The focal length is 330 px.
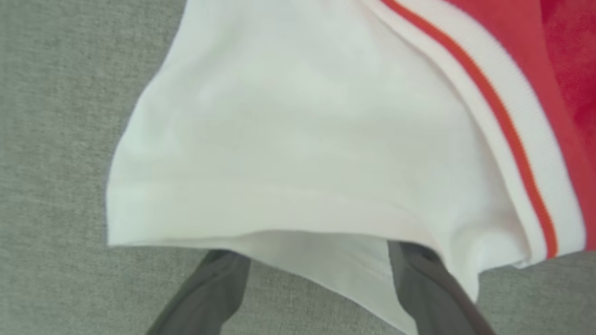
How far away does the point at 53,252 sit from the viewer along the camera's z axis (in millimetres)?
111

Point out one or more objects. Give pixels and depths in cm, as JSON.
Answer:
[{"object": "white sleeve", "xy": [305, 115], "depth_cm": 9.8}]

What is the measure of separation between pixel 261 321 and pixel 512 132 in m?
0.10

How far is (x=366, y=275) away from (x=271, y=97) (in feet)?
0.22

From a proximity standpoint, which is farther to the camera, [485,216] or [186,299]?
[485,216]

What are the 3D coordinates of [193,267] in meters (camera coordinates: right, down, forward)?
(-0.034, 0.033, 0.109)

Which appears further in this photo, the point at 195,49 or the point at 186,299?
the point at 195,49

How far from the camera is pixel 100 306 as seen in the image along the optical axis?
11.3 cm

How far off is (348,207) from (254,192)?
29 mm

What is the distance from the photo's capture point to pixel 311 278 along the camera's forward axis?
0.11 meters

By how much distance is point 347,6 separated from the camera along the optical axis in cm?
9.2

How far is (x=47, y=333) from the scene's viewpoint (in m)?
0.12

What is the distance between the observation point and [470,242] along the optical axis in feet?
0.33

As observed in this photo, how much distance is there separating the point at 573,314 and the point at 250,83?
0.444 feet

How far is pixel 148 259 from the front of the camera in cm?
11.0

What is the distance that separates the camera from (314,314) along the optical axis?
0.366 feet

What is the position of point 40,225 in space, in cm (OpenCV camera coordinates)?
(-8.3, 1.9, 10.9)
